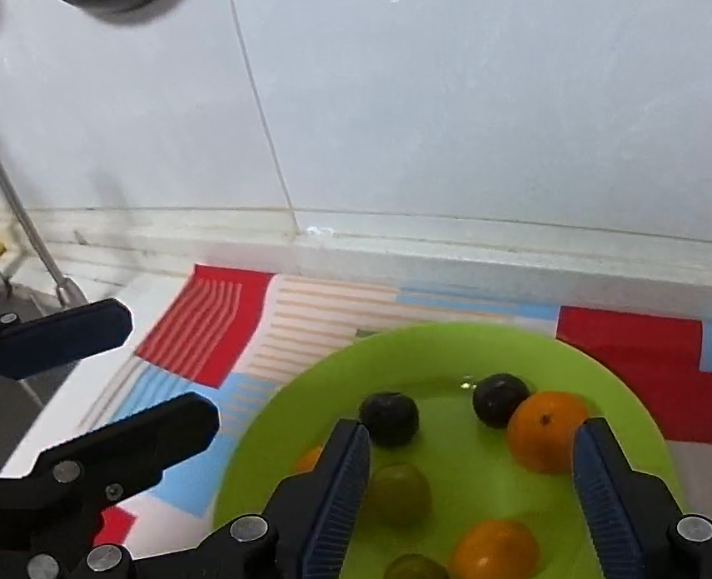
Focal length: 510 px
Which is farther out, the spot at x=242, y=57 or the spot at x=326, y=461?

The spot at x=242, y=57

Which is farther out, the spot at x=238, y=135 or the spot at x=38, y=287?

The spot at x=38, y=287

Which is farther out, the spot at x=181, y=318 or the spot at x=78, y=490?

The spot at x=181, y=318

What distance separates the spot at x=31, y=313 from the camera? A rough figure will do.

0.52 m

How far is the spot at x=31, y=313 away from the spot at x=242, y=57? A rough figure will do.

0.42 m

